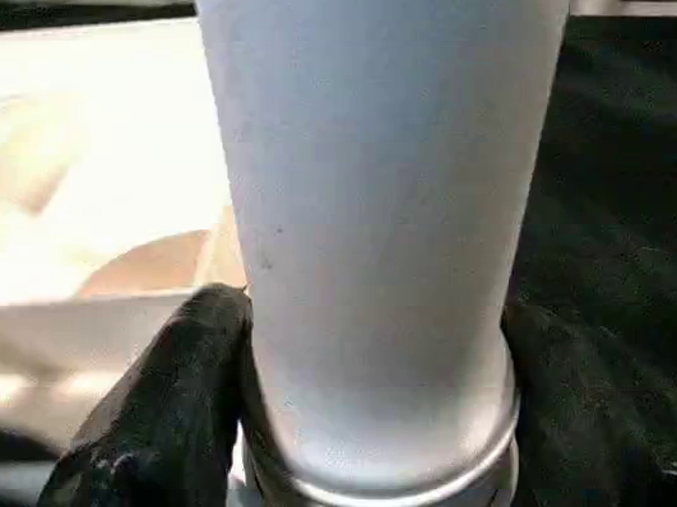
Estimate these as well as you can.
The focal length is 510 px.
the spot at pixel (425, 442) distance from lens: 7 centimeters
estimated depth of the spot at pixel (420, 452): 7 centimeters
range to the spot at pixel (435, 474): 7 centimeters
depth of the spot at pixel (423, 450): 7 centimeters
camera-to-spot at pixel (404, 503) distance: 7 centimeters
